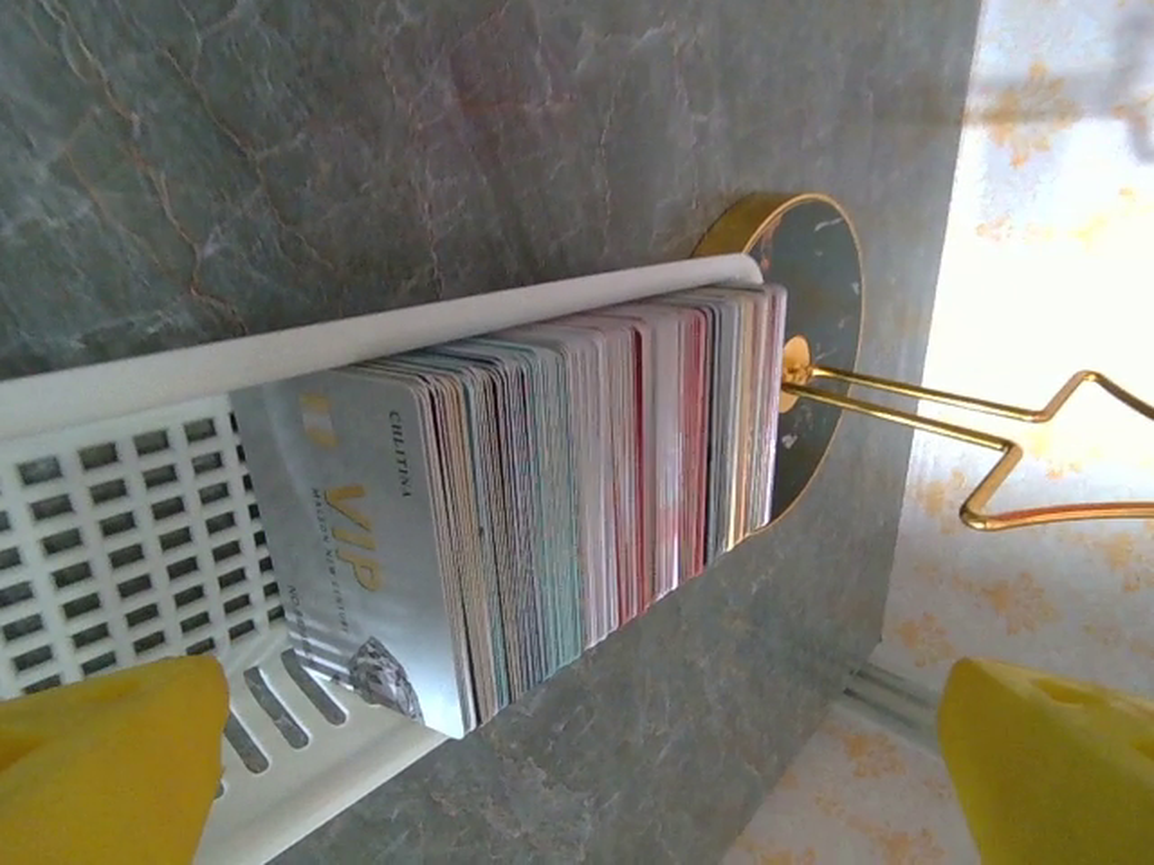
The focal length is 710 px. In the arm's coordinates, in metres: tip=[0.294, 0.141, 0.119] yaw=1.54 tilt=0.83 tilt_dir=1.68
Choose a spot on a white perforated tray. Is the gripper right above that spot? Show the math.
White perforated tray: at (127, 489)
Going straight down, the gripper lands at: (272, 492)
Gap right in the image ≈ -0.023 m
Gap up in the image ≈ 0.005 m
Image right, in the arm's axes = (cos(yaw), sin(yaw)) = (cos(1.54), sin(1.54)) = (0.031, 1.000)
Image up, in the arm's axes = (-sin(yaw), cos(yaw)) = (-1.000, 0.031)
Move = gap right × image right + gap up × image up = -0.023 × (0.031, 1.000) + 0.005 × (-1.000, 0.031) = (-0.006, -0.023) m
Goal = tip + move = (0.294, 0.141) + (-0.006, -0.023) = (0.288, 0.118) m
Distance to move = √((-0.006)² + (-0.023)²) = 0.024 m
Lined up (within 0.02 m)? 0.024 ≥ 0.02, so no
